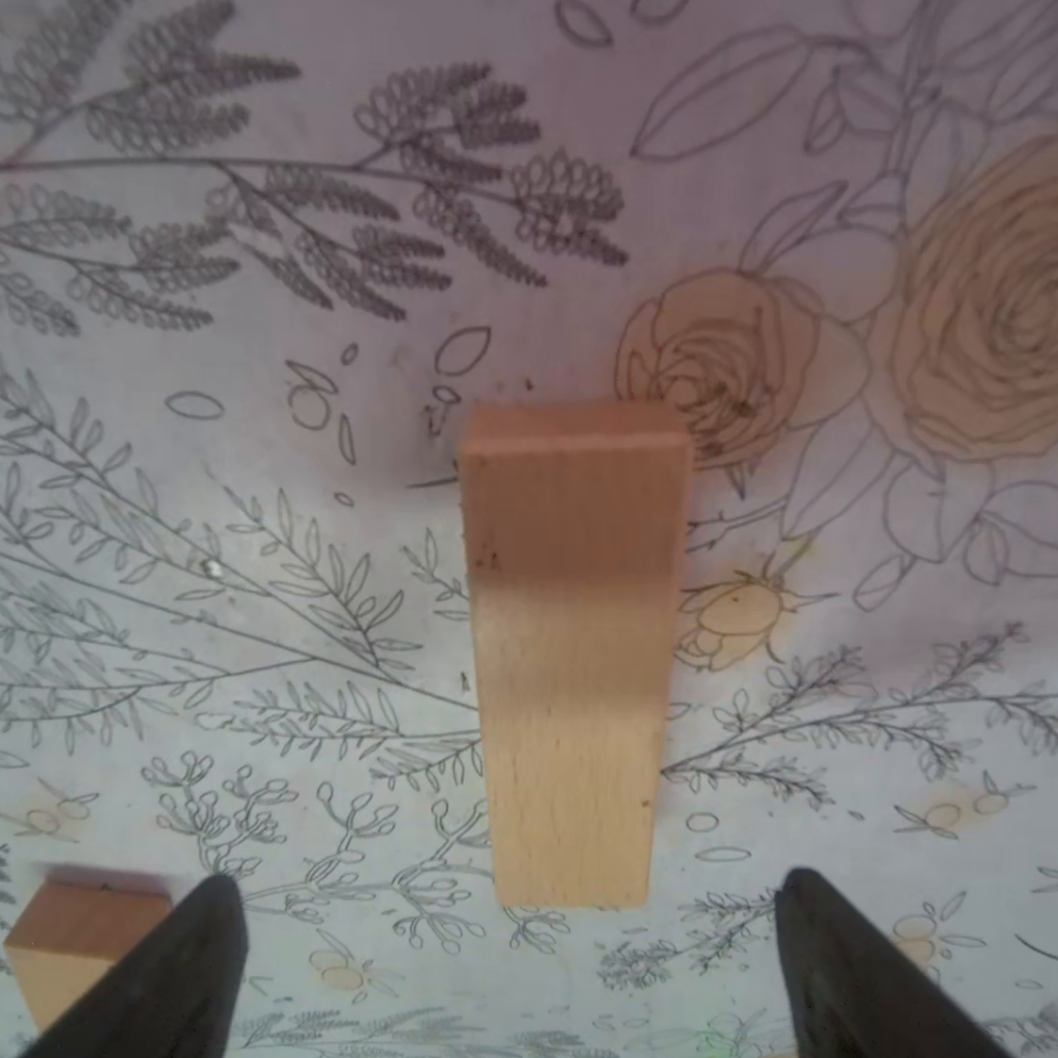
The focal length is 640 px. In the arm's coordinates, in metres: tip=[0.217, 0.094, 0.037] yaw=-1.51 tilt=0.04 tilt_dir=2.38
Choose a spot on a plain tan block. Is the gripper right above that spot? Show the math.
Plain tan block: at (80, 925)
Going straight down, the gripper lands at: (513, 819)
Error right in the image ≈ -0.097 m
Error up in the image ≈ -0.048 m
Image right, in the arm's axes = (cos(yaw), sin(yaw)) = (cos(-1.51), sin(-1.51)) = (0.061, -0.998)
Image up, in the arm's axes = (-sin(yaw), cos(yaw)) = (0.998, 0.061)
Move = error right · image right + error up · image up = -0.097 · (0.061, -0.998) + (-0.048) · (0.998, 0.061) = (-0.054, 0.094) m
New position = tip + move = (0.217, 0.094) + (-0.054, 0.094) = (0.163, 0.188) m
Length of the move = √((-0.054)² + 0.094²) = 0.108 m
Lined up (within 0.02 m)? 0.108 ≥ 0.02, so no
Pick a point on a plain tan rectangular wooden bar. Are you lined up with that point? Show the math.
Plain tan rectangular wooden bar: at (577, 477)
Going straight down, the gripper lands at: (513, 819)
Error right in the image ≈ 0.008 m
Error up in the image ≈ 0.060 m
Image right, in the arm's axes = (cos(yaw), sin(yaw)) = (cos(-1.51), sin(-1.51)) = (0.061, -0.998)
Image up, in the arm's axes = (-sin(yaw), cos(yaw)) = (0.998, 0.061)
Move = error right · image right + error up · image up = 0.008 · (0.061, -0.998) + 0.060 · (0.998, 0.061) = (0.060, -0.004) m
New position = tip + move = (0.217, 0.094) + (0.060, -0.004) = (0.277, 0.090) m
Length of the move = √(0.060² + (-0.004)²) = 0.060 m
Lined up (within 0.02 m)? 0.060 ≥ 0.02, so no
